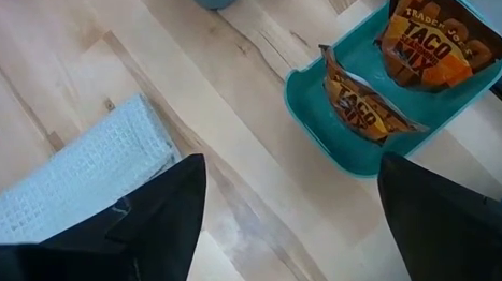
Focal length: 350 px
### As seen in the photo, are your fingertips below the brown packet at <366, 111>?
yes

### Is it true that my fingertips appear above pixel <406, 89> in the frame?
no

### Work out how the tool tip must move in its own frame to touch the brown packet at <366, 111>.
right by 2.2 inches, down by 1.0 inches, forward by 4.9 inches

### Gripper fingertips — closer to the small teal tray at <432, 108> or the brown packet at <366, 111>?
brown packet

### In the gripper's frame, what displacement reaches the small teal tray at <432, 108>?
right by 5.2 inches, down by 1.8 inches, forward by 7.3 inches

